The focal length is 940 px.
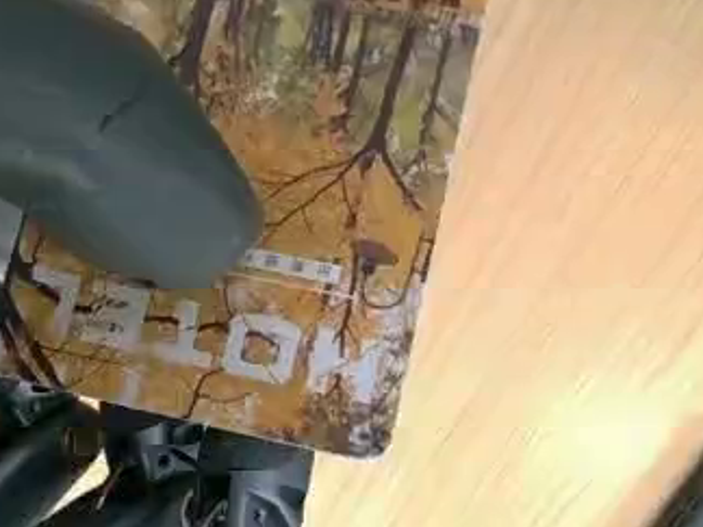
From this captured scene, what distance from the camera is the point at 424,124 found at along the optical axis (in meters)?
0.130

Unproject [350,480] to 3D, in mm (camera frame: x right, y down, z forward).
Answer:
(-1, 62, 264)

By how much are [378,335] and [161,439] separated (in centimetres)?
3.5

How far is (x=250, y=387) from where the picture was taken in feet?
0.395

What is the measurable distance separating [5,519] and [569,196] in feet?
0.541

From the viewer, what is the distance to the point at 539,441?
29.0 centimetres

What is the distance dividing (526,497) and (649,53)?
0.139 meters

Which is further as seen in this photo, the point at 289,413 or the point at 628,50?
the point at 628,50

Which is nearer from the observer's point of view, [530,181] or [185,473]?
[185,473]

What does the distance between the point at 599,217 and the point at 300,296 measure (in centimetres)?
15.2

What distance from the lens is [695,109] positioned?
9.96 inches

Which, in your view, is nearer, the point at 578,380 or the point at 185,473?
the point at 185,473

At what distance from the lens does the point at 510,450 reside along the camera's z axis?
11.28 inches

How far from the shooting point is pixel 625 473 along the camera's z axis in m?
0.316

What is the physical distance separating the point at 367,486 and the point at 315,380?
0.509 feet

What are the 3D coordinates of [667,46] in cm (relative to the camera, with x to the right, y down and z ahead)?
(7.3, -5.0, 24.0)

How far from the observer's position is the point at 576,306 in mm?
269

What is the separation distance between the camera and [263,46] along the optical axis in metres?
0.132

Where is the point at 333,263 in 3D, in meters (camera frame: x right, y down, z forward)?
(-0.003, 0.000, 0.125)

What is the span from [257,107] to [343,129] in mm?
12

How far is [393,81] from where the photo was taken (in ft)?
0.429
